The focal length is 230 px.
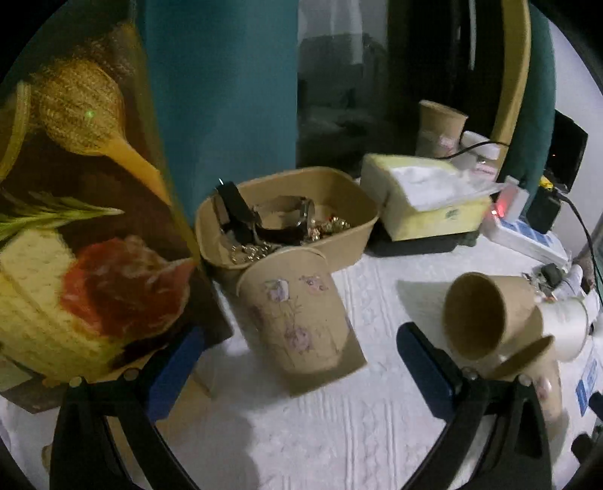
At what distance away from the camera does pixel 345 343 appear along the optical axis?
133 mm

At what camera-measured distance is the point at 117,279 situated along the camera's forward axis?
0.315 feet

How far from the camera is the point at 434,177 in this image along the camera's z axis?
0.192 m

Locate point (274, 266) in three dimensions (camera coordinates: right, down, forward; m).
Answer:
(-0.016, 0.006, 0.150)

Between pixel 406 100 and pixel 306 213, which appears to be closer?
pixel 306 213

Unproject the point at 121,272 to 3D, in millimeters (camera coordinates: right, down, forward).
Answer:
(-93, 8, 96)

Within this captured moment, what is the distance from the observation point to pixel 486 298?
0.133m

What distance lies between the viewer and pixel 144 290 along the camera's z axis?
11.1 cm

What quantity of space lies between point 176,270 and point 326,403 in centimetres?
14.0

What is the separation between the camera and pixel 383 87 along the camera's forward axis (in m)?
0.511

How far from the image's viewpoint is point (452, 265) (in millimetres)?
232

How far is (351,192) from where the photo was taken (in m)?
0.251

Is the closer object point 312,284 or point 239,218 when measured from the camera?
point 312,284

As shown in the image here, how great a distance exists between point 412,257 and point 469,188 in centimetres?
10.3

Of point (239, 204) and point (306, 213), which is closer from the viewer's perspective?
point (239, 204)

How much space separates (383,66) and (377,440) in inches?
31.55

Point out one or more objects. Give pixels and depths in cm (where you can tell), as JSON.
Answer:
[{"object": "brown floral paper cup", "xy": [302, 320], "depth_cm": 13.5}, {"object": "cracker box", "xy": [83, 245]}]

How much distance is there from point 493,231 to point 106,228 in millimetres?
410
